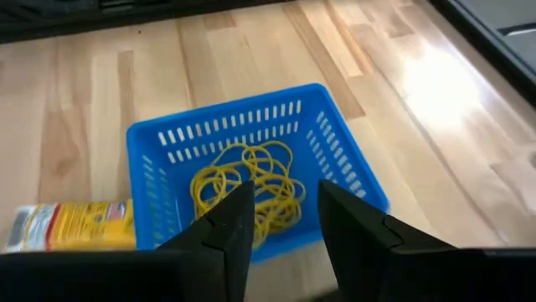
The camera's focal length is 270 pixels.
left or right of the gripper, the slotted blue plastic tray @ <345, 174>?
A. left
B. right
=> B. right
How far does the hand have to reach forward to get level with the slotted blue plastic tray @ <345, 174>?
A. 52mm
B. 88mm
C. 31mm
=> B. 88mm
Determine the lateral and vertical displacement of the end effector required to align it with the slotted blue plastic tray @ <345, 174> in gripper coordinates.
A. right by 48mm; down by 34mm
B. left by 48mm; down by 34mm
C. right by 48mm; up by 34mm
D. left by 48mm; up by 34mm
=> A. right by 48mm; down by 34mm
